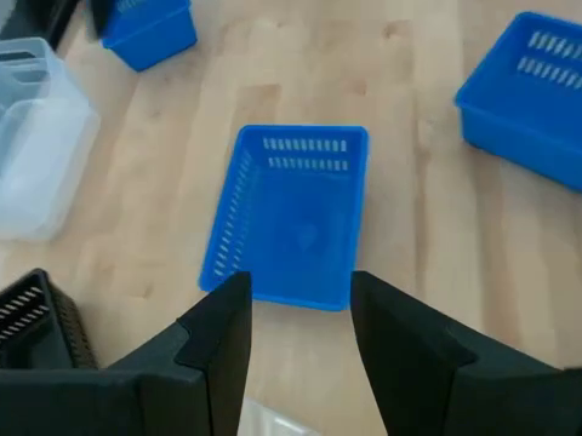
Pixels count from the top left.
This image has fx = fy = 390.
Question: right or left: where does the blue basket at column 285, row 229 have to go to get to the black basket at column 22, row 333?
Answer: Left.

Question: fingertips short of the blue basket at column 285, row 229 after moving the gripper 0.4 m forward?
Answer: Nope.

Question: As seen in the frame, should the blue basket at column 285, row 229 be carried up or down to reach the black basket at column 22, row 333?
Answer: Down.

